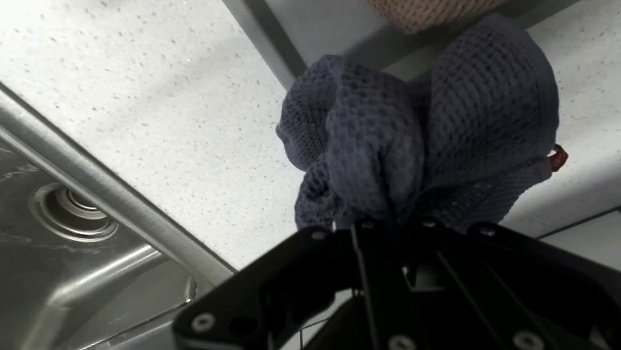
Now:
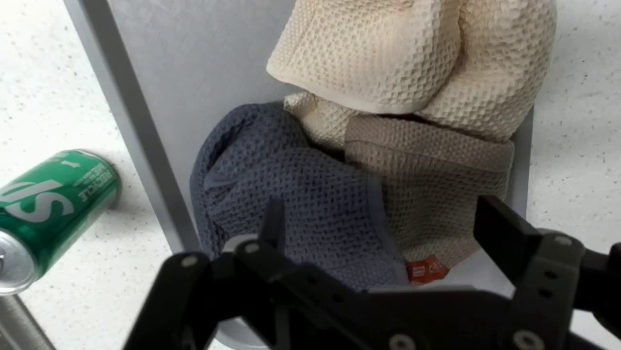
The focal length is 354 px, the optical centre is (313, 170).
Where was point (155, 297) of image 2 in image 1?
on the gripper
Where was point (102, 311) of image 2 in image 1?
[164, 125]
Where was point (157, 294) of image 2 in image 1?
on the gripper
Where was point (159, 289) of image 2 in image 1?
on the gripper
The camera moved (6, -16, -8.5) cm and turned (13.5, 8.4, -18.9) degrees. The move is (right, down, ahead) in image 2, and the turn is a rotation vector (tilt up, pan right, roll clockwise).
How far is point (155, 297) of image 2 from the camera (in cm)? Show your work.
Match in image 1: it moves with the camera, so can't triangulate
Depth ≈ 9.0 cm
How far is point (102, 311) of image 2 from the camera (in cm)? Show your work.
Match in image 1: (164, 125)
Lens distortion: small
With the camera's turn undone = (164, 125) rotated by (-13.5, -8.4, 18.9) degrees = (113, 150)
Parallax in y = 150 − 311 = -161 px
Pixels from centre = 150 − 170 = -20 px
Depth = (focal length × move down − pixels from centre × move ahead) / parallax = (354 × (-16) − (-20) × (-8.5)) / (-161) = (-5664 − 170) / (-161) = -5834 / (-161) = 36.2 cm
